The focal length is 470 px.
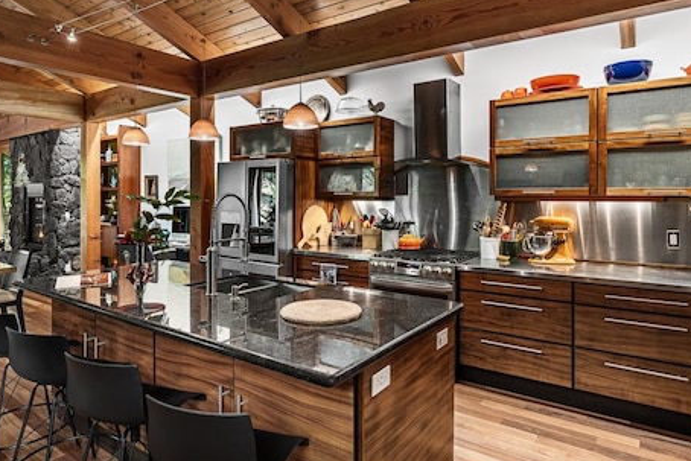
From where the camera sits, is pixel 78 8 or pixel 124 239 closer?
pixel 78 8

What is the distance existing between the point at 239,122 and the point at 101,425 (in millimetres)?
4008

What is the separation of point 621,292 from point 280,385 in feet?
7.56

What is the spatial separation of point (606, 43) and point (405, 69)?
1772mm

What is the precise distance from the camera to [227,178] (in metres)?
4.95

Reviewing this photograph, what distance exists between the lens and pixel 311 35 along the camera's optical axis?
144 inches

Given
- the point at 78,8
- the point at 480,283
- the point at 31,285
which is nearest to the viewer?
the point at 31,285

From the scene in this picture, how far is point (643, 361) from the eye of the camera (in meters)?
2.93

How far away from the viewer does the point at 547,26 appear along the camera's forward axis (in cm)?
264

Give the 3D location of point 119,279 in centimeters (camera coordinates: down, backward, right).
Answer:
(30, -298, -142)

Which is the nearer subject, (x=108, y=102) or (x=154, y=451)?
(x=154, y=451)

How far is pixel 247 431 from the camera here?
1420 mm

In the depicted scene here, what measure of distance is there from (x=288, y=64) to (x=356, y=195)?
4.61 ft

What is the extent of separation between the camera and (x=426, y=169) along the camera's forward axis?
4.44 metres

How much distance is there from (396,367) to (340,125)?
10.7 ft

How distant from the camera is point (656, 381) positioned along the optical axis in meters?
2.89

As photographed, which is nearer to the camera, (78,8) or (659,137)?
(659,137)

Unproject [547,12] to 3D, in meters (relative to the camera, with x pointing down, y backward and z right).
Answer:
(-1.26, -2.61, 1.17)

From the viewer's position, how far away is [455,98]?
13.2ft

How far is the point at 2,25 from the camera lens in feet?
11.0

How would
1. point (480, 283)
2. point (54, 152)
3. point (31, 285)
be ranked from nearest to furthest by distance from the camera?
point (31, 285)
point (480, 283)
point (54, 152)

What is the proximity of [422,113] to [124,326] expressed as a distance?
2.83 meters

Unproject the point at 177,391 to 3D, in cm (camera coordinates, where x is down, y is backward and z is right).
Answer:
(69, -208, -72)
